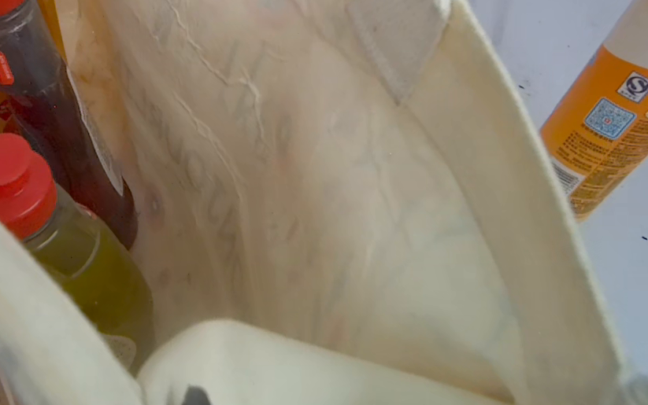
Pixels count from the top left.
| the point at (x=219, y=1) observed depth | 20.8 cm |
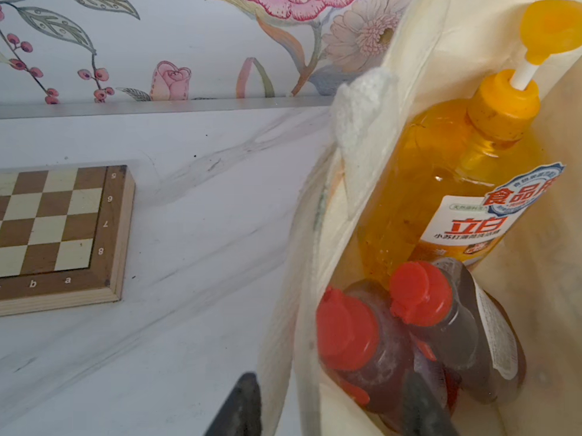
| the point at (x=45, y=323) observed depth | 36.8 cm |
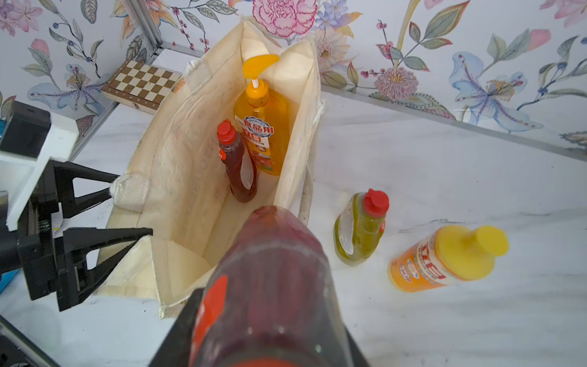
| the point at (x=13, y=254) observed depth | 19.2 cm |
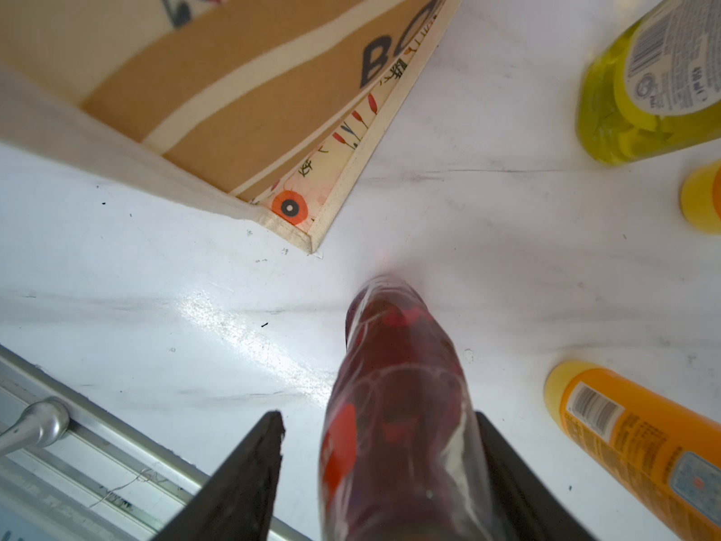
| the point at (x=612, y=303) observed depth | 22.6 cm |
